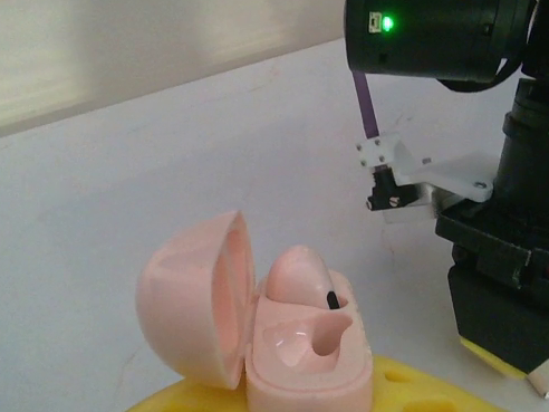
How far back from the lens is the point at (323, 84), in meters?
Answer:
Estimated at 0.521m.
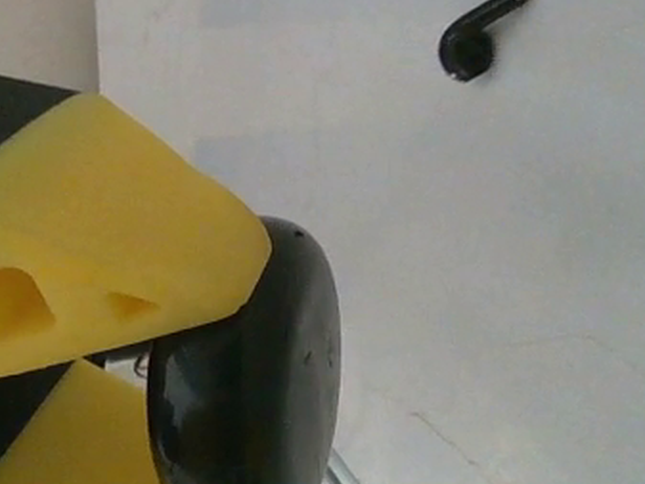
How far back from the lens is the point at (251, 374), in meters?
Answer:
Estimated at 0.091m.
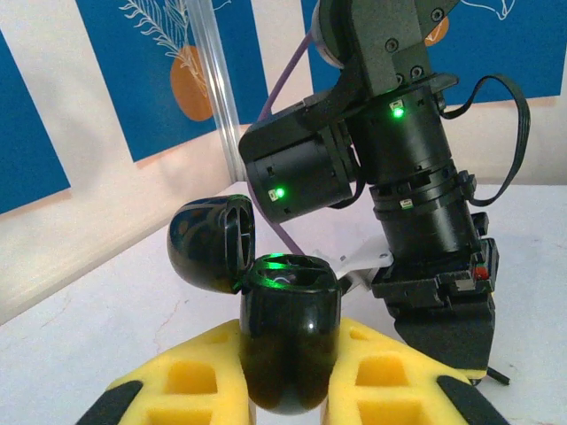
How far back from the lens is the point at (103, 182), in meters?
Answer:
Estimated at 0.601m.
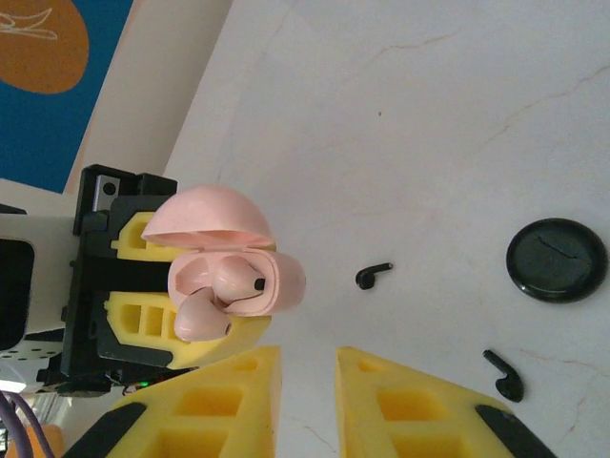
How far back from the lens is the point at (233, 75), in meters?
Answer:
Estimated at 0.577m.
